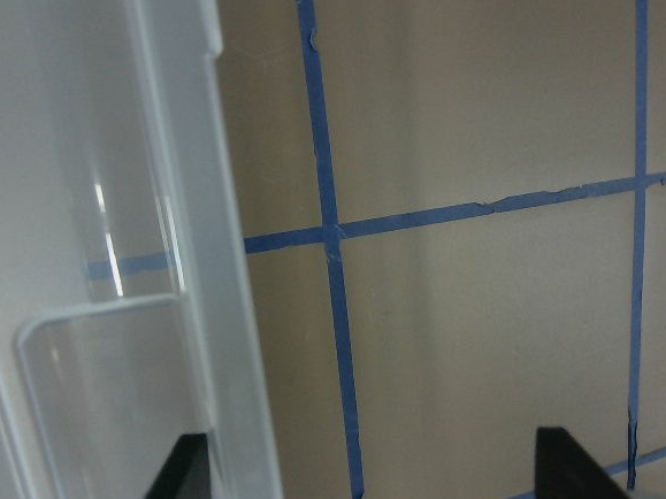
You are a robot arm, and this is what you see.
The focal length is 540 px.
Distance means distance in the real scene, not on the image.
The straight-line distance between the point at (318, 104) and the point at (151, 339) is 172 mm.
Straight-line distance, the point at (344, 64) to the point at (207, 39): 80 mm.
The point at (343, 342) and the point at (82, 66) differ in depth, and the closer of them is the point at (82, 66).
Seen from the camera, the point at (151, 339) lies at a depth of 319 mm.
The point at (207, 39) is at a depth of 294 mm.
